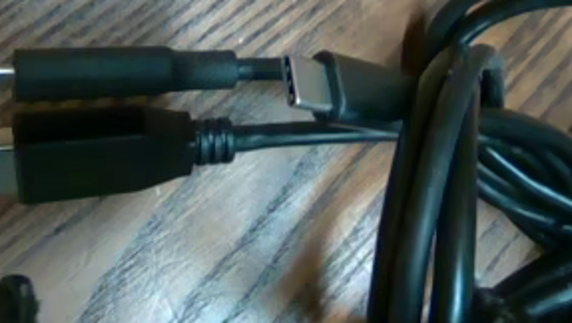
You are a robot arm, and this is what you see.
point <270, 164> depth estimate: 13.9 cm
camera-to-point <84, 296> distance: 13.0 cm
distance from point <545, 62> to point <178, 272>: 10.1 cm
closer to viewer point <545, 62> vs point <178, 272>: Point <178, 272>
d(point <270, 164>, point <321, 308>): 3.7 cm
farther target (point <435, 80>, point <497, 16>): Point <497, 16>
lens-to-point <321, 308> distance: 15.2 cm
